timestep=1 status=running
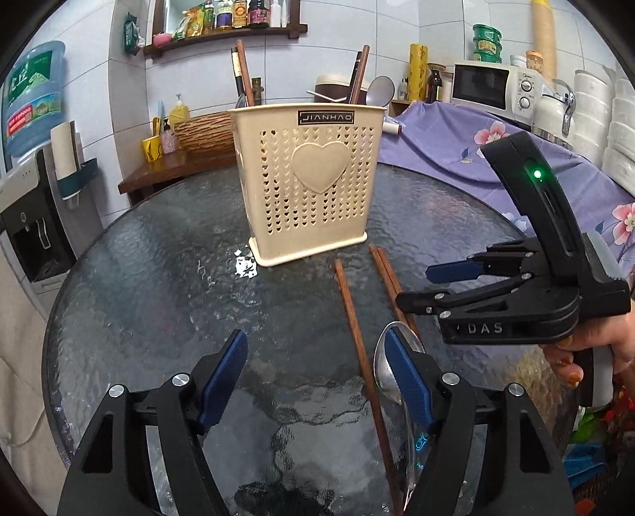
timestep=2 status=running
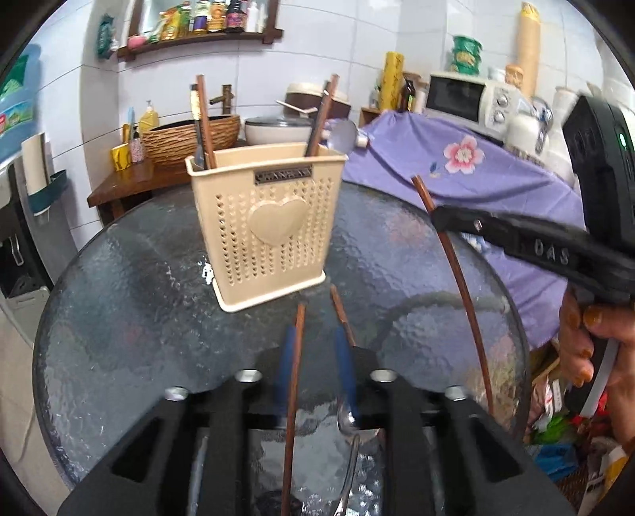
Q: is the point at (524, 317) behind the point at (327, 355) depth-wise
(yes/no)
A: Yes.
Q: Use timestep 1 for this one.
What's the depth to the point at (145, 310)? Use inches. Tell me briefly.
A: Estimated at 7.8 inches.
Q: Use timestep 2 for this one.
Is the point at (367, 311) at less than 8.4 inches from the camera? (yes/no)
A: No.
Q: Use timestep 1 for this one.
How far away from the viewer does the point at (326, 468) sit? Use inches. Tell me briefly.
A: Maybe 4.2 inches.
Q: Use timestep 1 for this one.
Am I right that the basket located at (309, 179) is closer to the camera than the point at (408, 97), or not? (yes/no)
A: Yes.
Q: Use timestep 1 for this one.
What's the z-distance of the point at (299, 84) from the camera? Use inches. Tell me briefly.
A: Depth: 37.7 inches.
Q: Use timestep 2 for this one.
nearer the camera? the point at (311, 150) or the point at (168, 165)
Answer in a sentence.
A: It's the point at (311, 150).
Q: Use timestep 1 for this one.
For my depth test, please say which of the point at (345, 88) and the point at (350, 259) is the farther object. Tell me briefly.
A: Probably the point at (345, 88).
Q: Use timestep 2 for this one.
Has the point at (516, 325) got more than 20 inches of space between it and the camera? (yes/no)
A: No.
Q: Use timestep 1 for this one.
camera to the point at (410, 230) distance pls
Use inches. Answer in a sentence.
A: That's 12.5 inches.
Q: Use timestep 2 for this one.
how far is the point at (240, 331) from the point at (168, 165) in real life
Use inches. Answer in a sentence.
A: It comes to 28.9 inches.
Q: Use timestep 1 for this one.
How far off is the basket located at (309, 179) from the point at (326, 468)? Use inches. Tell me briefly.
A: Roughly 8.7 inches.
